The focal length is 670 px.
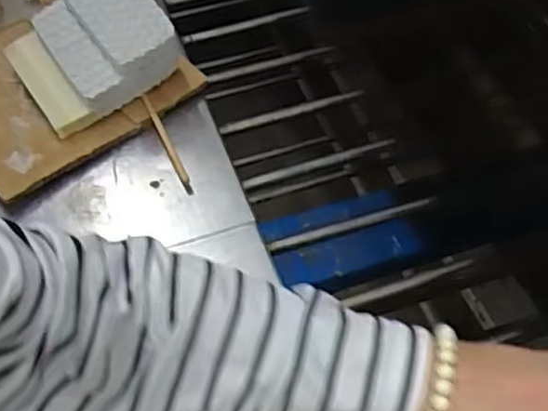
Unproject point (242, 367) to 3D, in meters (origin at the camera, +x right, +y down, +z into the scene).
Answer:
(-0.016, 0.082, 0.344)

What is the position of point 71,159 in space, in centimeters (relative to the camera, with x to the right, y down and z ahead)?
(-15.7, -3.6, 51.3)

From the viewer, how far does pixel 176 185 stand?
51.2cm

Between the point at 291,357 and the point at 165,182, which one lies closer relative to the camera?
the point at 291,357

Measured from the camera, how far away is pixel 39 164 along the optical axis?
19.86 inches

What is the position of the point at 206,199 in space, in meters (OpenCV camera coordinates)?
(-0.051, -0.005, 0.507)

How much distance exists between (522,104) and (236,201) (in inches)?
27.55

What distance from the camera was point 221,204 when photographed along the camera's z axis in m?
0.503

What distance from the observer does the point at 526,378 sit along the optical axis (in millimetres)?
334

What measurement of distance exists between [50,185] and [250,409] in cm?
25.2

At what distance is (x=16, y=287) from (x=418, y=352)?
191 millimetres

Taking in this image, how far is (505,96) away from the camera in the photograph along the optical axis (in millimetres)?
1032

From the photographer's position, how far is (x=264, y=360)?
1.118ft

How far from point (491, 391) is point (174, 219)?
0.853ft

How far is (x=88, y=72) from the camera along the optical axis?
51.2cm

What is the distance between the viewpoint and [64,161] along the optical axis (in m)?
0.511

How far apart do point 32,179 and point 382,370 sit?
0.304 m

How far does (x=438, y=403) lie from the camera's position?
1.066 ft

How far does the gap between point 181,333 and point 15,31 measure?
1.196ft

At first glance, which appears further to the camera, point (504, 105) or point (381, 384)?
point (504, 105)

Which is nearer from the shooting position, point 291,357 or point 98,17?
point 291,357

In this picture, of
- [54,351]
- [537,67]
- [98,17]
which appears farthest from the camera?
[537,67]

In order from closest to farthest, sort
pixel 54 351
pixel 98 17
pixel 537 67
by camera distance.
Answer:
pixel 54 351 < pixel 98 17 < pixel 537 67
